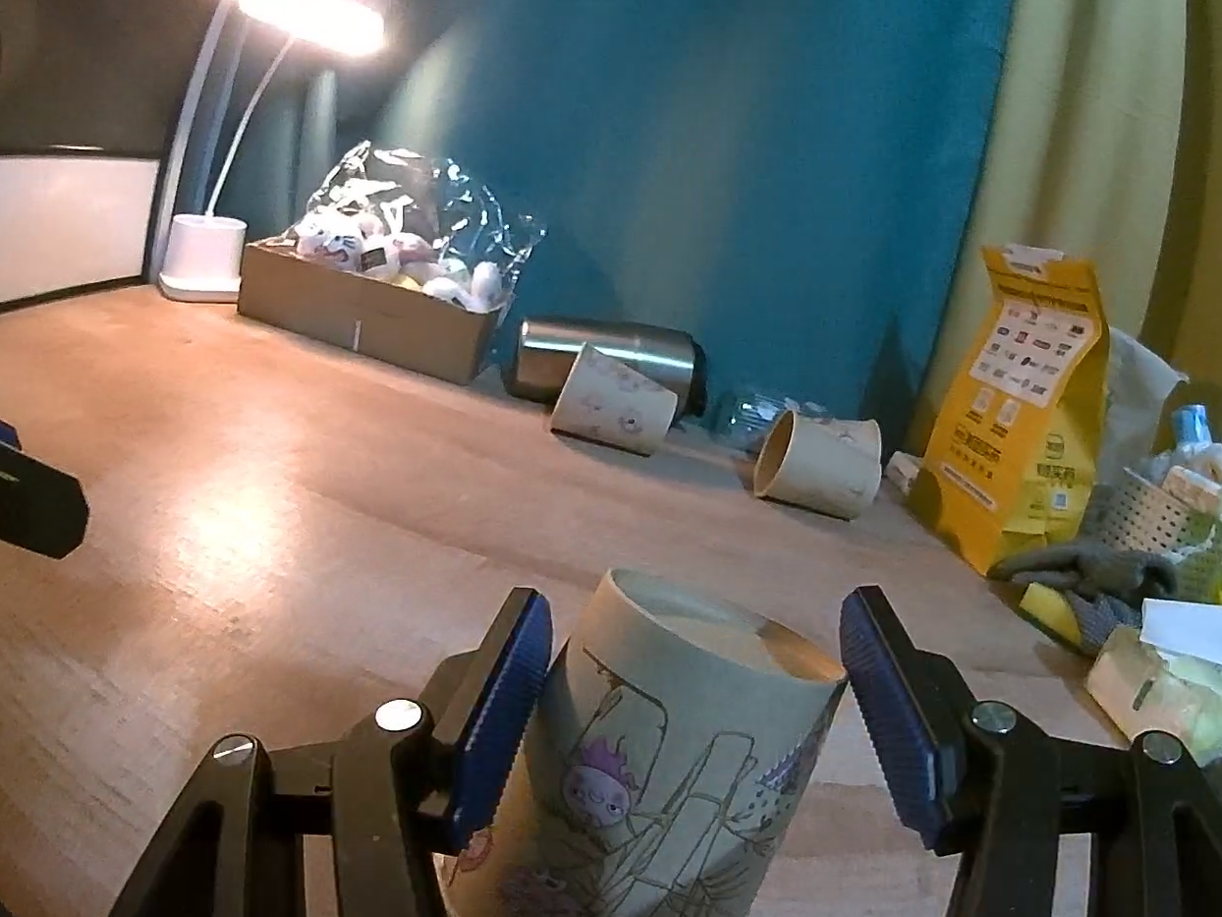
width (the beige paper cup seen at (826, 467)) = 69mm
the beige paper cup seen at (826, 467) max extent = 99mm
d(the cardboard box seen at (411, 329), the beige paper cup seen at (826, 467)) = 354mm
